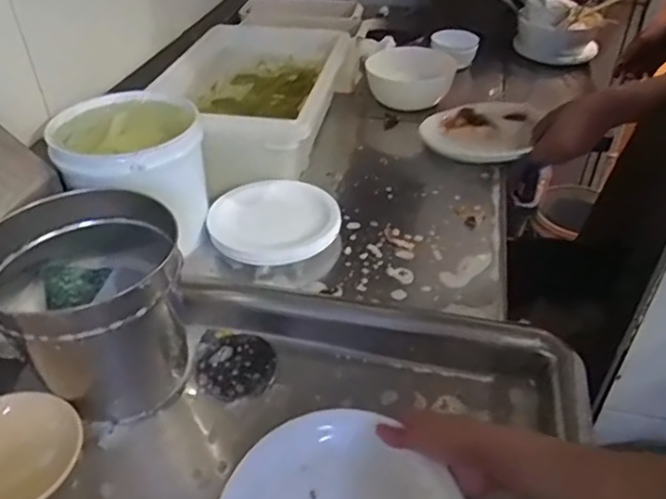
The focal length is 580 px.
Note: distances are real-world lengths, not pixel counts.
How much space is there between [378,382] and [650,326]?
49.5cm

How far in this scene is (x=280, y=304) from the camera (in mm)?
735

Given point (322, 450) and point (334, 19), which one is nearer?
point (322, 450)

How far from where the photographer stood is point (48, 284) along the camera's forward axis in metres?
0.658

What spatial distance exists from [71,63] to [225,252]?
49.1cm

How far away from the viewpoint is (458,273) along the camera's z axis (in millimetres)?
795

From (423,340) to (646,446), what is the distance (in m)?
0.637

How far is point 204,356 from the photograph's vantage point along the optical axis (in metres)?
0.725

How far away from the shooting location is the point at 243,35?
44.72 inches

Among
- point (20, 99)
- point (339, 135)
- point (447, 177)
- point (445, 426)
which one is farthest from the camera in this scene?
point (339, 135)

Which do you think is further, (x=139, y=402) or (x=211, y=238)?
(x=211, y=238)

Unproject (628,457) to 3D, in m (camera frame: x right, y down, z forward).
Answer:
(0.237, 0.167, 0.466)

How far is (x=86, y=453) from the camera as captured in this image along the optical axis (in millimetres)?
625

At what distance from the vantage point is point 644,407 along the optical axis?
101.8cm

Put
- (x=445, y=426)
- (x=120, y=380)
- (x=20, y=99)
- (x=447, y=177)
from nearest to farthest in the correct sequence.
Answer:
(x=445, y=426) < (x=120, y=380) < (x=20, y=99) < (x=447, y=177)

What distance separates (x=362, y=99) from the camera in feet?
3.949

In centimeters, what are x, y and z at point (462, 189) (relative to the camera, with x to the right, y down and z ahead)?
(22.4, -10.4, 100.5)

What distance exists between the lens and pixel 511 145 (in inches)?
37.42

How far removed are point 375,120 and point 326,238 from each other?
414 millimetres

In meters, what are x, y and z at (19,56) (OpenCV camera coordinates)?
(-0.404, -0.249, 0.748)

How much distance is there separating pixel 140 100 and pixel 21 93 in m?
0.151

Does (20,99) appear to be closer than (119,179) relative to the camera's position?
No

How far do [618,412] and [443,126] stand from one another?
1.965ft
